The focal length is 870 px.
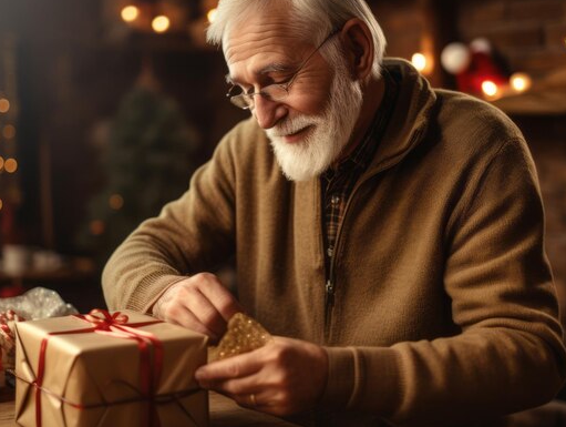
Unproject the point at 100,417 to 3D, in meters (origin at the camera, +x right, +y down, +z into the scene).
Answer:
(-0.25, 0.28, 1.18)

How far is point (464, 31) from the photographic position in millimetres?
3668

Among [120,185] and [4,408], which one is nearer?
[4,408]

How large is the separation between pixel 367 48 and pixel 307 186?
12.3 inches

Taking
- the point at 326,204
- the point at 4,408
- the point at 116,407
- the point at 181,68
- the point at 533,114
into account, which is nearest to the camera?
the point at 116,407

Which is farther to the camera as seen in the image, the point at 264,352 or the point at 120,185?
the point at 120,185

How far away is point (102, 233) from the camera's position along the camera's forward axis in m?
4.57

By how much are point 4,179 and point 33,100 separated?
0.48 metres

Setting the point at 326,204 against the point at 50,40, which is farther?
the point at 50,40

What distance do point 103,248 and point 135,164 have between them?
0.48 metres

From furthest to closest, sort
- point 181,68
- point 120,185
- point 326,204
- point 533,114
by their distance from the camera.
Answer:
point 181,68 > point 120,185 > point 533,114 > point 326,204

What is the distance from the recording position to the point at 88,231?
463 cm

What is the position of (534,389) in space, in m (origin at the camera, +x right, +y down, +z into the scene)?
(0.40, 0.28, 1.39)

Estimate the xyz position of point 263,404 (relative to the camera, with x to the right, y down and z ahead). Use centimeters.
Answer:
(-3, 28, 126)

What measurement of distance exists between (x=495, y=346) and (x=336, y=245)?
17.5 inches

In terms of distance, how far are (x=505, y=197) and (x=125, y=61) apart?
155 inches

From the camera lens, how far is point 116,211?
15.0 ft

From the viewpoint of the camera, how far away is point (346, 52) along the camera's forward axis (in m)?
1.71

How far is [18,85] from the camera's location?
15.9 ft

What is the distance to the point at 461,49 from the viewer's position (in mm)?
3444

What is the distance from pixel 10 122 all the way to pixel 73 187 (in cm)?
51

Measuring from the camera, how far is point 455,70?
136 inches

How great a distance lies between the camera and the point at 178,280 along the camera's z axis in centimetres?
161
